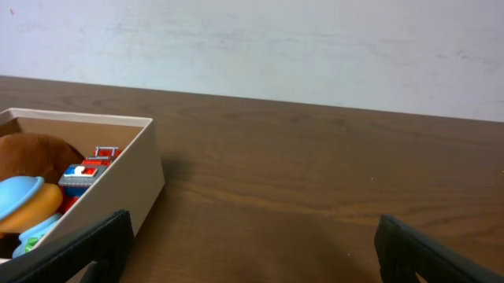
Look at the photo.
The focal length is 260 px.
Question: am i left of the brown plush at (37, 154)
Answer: no

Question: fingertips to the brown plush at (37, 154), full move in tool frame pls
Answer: 0.223 m to the left, then 0.052 m down, then 0.160 m forward

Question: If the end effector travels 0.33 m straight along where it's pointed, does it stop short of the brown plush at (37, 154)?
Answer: no

